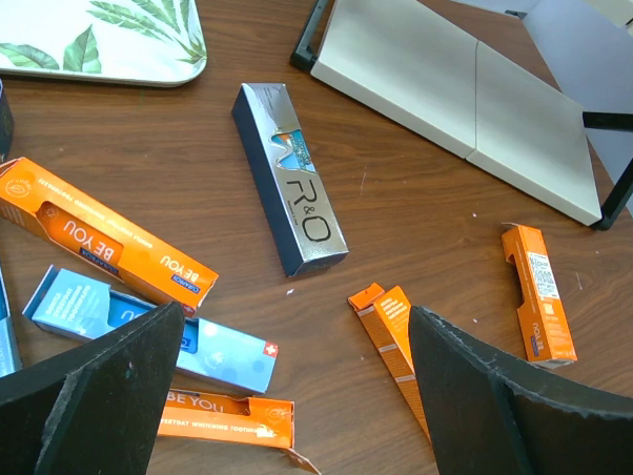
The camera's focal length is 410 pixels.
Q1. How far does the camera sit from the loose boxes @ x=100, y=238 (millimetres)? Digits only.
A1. 291

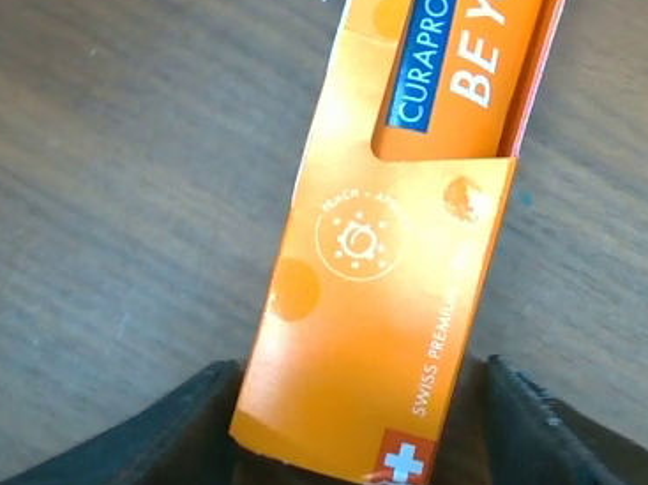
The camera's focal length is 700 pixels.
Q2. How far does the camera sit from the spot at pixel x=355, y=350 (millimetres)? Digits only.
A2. 124

